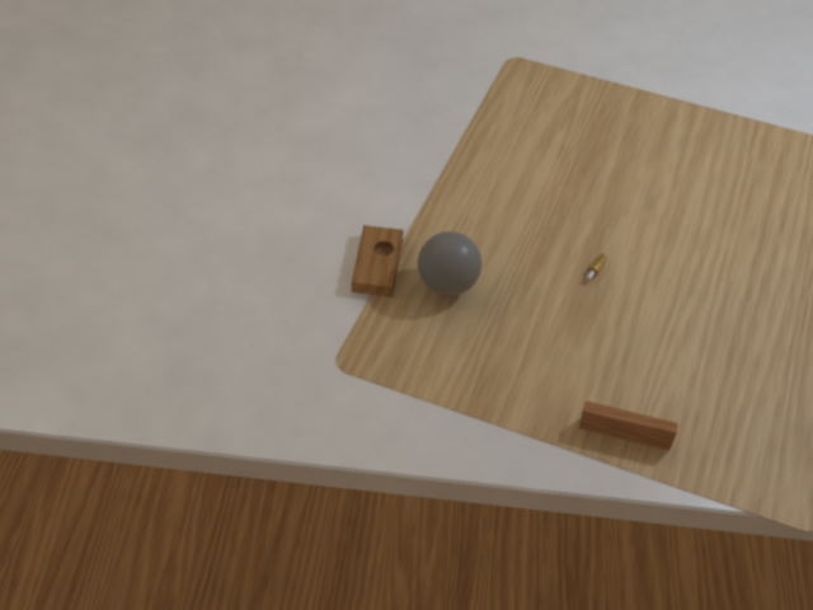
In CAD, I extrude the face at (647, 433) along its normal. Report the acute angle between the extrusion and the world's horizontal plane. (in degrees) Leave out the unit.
1
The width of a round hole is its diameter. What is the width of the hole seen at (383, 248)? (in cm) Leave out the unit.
1.9
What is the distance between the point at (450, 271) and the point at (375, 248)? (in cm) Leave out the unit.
9.5
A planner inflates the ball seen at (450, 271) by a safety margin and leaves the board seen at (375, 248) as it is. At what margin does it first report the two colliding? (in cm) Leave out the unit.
2.1
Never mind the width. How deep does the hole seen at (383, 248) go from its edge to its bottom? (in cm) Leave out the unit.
0.8
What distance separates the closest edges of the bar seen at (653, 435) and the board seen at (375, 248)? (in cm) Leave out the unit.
19.8
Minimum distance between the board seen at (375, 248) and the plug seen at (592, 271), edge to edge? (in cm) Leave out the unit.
16.9
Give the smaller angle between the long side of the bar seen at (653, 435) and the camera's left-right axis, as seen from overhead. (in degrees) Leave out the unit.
15
